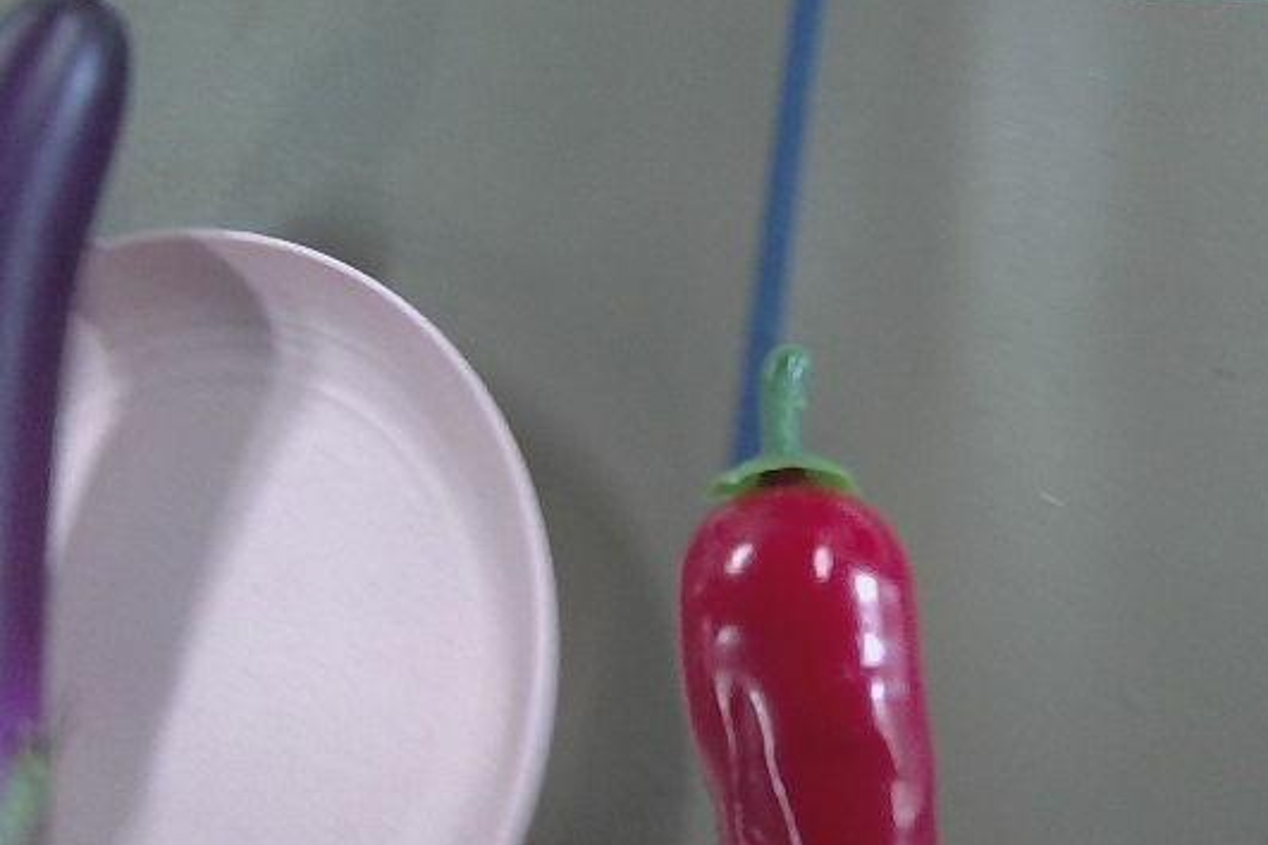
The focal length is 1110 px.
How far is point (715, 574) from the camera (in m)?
0.14
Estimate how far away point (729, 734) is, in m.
0.14
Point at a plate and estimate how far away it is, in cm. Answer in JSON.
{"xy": [287, 643], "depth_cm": 29.1}
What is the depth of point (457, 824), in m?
0.26
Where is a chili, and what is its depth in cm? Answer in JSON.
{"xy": [813, 784], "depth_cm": 13.6}
